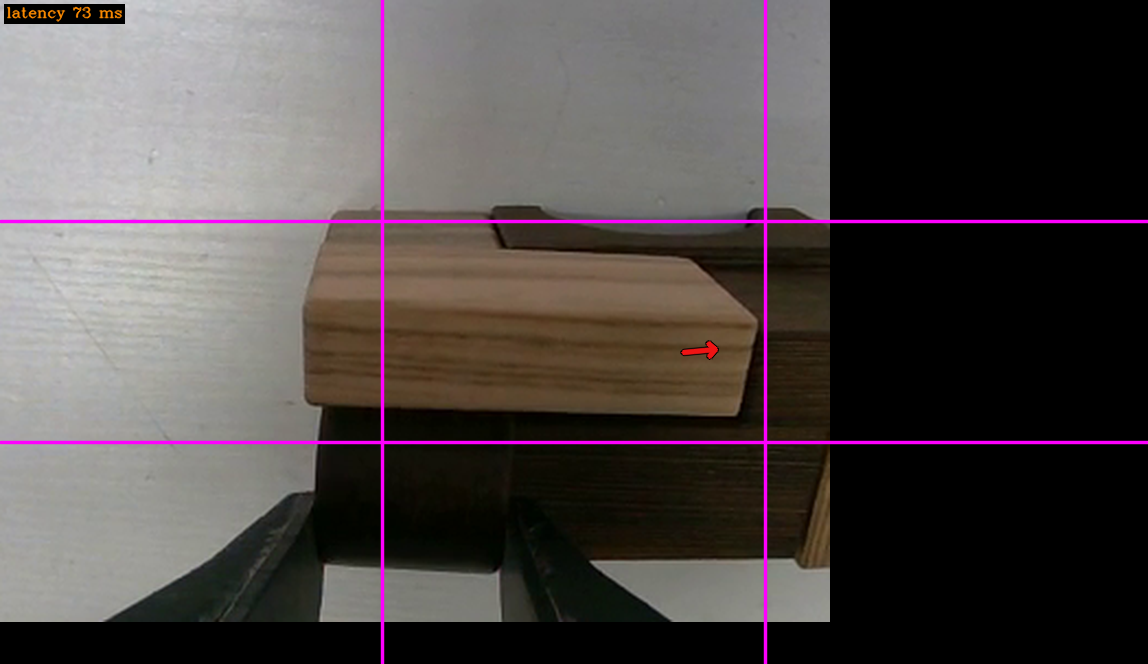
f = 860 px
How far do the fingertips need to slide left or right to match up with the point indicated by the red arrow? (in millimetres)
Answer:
right 41
